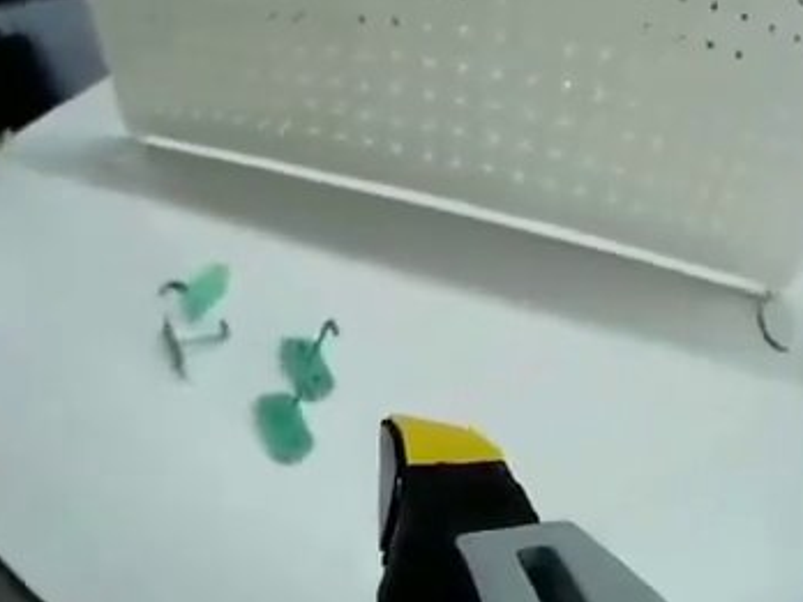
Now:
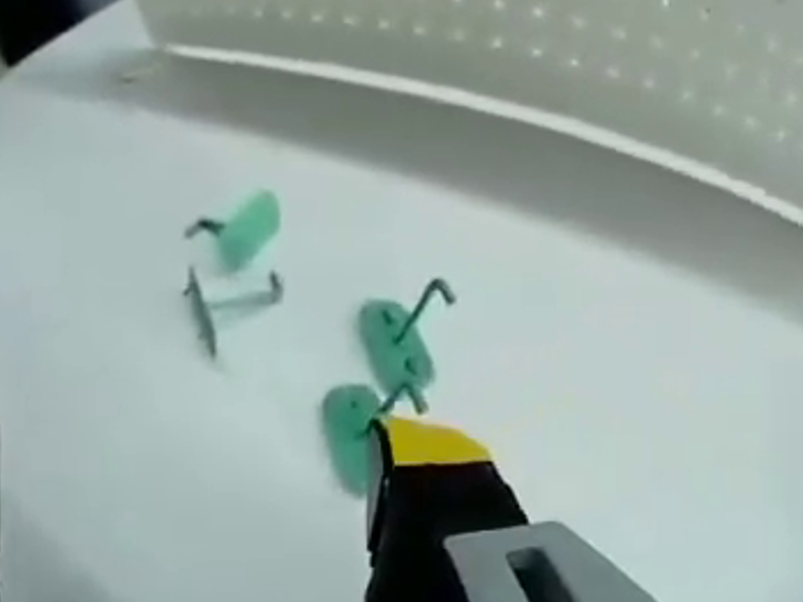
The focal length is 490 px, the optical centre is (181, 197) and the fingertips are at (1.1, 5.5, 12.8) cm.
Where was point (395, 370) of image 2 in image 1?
[306, 383]
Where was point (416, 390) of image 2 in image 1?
[316, 396]
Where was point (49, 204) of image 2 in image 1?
[49, 268]
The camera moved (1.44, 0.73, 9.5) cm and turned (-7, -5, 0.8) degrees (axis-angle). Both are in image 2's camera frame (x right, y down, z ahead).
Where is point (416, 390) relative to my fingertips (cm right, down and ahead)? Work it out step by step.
Same point in image 1: (316, 396)
Lens distortion: significant, but it mostly cancels in the depth
With the camera's turn undone = (316, 396) rotated by (7, 5, -0.8) degrees = (359, 332)
Disparity in y = 332 - 390 = -58 px
Pixels from centre = 332 - 197 = 135 px
Depth = (focal length · move down - pixels from centre · move ahead) / disparity = (490 · 0.73 - 135 · 9.5) / (-58) = (357.7 - 1282.5) / (-58) = -924.8 / (-58) = 15.9 cm
Right of the camera ≈ 8.8 cm
Down from the camera ≈ 7.3 cm
From the fingertips = (right, down, depth) - fingertips = (8.8, 7.3, 15.9) - (1.1, 5.5, 12.8) = (7.7, 1.8, 3.1) cm
Between the fingers? no
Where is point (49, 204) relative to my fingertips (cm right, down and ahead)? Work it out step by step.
Same point in image 1: (49, 268)
Lens distortion: small
With the camera's turn undone = (49, 268) rotated by (7, 5, -0.8) degrees = (96, 208)
Disparity in x = 96 - 49 = 47 px
Pixels from centre = 96 - 181 = -85 px
Depth = (focal length · move right - pixels from centre · move ahead) / disparity = (490 · 1.44 - (-85) · 9.5) / 47 = (705.6 - (-807.5)) / 47 = 1513.1 / 47 = 32.2 cm
Right of the camera ≈ -8.9 cm
Down from the camera ≈ 0.5 cm
From the fingertips = (right, down, depth) - fingertips = (-8.9, 0.5, 32.2) - (1.1, 5.5, 12.8) = (-10.0, -5.0, 19.4) cm
Between the fingers? no
